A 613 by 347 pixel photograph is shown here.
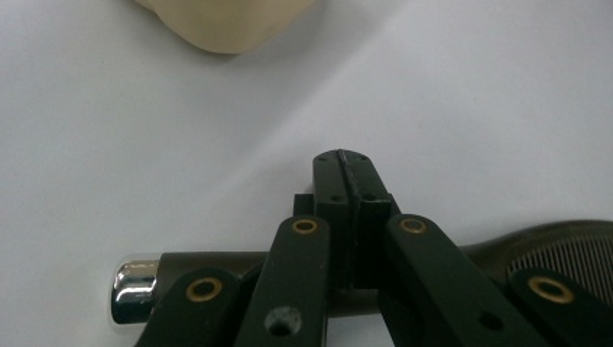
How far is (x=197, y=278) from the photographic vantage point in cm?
6.0

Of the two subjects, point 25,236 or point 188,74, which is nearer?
point 25,236

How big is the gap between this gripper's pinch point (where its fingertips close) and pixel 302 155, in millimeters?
15

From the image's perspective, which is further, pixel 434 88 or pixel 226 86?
pixel 434 88

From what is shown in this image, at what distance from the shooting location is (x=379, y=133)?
0.127m

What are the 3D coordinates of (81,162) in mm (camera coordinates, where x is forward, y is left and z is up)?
(98, 71, 4)

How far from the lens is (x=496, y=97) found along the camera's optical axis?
0.150 metres

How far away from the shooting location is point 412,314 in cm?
6.1

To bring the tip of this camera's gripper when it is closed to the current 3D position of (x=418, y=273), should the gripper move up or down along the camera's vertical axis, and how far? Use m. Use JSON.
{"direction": "down", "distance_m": 0.017}

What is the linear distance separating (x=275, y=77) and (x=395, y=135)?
0.054 metres

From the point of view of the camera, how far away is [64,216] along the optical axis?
0.092 m

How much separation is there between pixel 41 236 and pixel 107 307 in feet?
0.092

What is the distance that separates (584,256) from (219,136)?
0.439 feet

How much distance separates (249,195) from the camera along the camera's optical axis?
0.106 meters

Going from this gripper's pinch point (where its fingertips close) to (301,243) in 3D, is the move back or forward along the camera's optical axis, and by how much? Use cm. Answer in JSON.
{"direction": "back", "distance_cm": 4.5}

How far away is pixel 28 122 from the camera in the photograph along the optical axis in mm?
98

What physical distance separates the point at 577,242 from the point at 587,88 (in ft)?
0.348

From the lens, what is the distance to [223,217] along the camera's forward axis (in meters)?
0.102

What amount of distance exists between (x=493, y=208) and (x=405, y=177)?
0.040 m

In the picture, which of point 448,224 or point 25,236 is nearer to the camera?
point 25,236

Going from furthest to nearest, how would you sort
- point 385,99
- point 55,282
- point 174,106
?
point 385,99 → point 174,106 → point 55,282

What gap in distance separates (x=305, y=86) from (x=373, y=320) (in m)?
0.088

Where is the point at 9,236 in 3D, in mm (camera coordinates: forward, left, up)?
(87, 83, -17)

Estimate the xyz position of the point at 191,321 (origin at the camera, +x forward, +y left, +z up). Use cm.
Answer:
(5.1, 1.9, -2.4)

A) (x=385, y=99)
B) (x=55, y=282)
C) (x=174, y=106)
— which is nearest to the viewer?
(x=55, y=282)

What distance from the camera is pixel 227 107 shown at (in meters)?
0.116

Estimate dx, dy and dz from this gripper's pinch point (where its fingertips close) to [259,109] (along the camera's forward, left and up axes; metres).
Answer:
(0.007, 0.028, 0.026)
